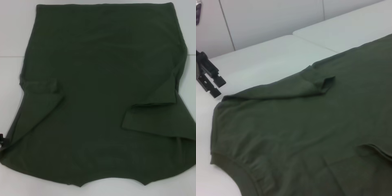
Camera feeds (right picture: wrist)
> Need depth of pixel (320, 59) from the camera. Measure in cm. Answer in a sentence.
Pixel (320, 59) appears at a camera distance of 70.4cm.
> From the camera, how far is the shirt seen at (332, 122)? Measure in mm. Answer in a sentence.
The range from the camera to the shirt seen at (332, 122) is 447mm.
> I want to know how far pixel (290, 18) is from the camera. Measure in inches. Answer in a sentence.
The camera sees pixel (290, 18) at a depth of 38.9in.
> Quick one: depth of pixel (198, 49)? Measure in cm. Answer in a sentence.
The distance between the lens and pixel (198, 49) is 87.8cm.
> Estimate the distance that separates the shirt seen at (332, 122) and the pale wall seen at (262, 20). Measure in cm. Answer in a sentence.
The vector from the shirt seen at (332, 122) to the pale wall seen at (262, 20) has a length of 62.7cm.
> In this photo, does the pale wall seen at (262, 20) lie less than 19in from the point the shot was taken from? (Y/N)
N
